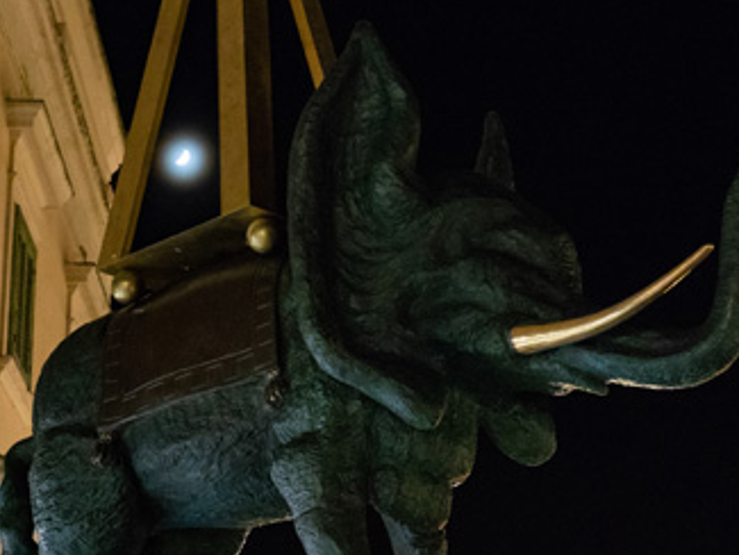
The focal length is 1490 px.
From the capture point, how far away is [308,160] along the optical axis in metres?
3.36

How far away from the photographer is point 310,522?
3.27m

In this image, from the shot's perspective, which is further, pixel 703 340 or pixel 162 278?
pixel 162 278

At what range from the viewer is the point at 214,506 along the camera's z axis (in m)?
3.62

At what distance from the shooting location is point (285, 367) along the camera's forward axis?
333cm

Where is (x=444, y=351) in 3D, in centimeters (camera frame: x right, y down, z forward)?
(17, 17, 335)

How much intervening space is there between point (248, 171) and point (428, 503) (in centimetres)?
95

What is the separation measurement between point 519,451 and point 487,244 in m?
0.51

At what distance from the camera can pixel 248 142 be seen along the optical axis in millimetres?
3778

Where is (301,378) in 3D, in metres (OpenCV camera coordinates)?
(-0.15, 0.22, 3.31)

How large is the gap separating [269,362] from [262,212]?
455mm

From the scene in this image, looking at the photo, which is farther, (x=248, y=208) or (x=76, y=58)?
(x=76, y=58)

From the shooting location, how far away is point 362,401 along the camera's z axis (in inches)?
130

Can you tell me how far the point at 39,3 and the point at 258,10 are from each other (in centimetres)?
950

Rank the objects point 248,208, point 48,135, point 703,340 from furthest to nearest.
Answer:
point 48,135 > point 248,208 > point 703,340

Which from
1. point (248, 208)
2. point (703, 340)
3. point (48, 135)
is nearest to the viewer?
point (703, 340)

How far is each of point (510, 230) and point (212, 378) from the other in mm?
757

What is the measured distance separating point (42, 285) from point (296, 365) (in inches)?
461

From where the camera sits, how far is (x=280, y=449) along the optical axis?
3.32 meters

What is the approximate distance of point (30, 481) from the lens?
12.3ft

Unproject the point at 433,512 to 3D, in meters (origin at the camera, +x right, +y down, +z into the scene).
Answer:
(0.14, 0.53, 3.37)

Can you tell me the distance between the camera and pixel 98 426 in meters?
3.62

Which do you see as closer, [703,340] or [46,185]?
[703,340]
